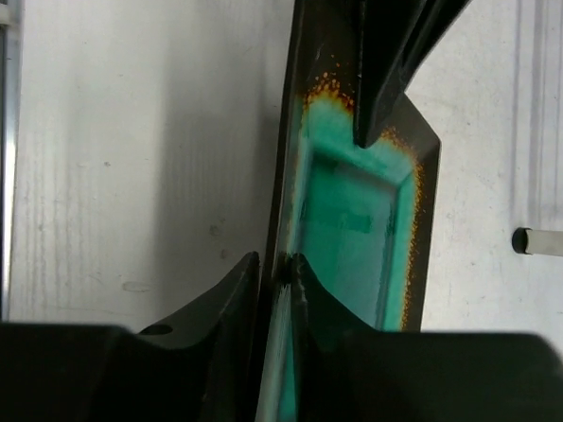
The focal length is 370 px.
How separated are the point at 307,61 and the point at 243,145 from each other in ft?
0.30

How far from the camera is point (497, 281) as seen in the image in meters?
0.31

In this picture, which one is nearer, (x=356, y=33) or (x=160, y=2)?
(x=356, y=33)

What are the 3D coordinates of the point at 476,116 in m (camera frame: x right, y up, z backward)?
(0.160, 0.077, -0.300)

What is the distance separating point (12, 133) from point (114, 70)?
0.06m

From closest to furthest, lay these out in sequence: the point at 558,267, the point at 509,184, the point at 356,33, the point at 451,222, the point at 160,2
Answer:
the point at 356,33, the point at 160,2, the point at 451,222, the point at 509,184, the point at 558,267

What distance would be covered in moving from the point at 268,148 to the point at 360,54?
0.331ft

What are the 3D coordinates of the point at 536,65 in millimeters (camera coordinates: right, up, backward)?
(230, 131, -327)

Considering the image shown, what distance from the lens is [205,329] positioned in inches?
2.88

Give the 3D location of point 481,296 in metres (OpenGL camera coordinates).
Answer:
(0.167, -0.071, -0.304)

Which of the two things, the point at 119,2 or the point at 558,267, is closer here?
the point at 119,2

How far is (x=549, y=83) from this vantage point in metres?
0.33

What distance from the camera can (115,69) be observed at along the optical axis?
19.8cm

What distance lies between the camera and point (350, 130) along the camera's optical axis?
17.5 centimetres

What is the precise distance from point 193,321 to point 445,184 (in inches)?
10.30

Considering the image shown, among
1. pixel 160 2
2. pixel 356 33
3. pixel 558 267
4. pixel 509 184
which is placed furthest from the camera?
pixel 558 267

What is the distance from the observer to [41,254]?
0.19m

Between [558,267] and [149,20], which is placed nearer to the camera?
[149,20]

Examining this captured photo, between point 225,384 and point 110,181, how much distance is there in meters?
0.14

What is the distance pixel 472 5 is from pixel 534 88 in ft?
0.32

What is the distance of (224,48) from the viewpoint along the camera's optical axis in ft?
0.72

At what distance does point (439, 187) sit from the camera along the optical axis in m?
0.28

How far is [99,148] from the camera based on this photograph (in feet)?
0.64
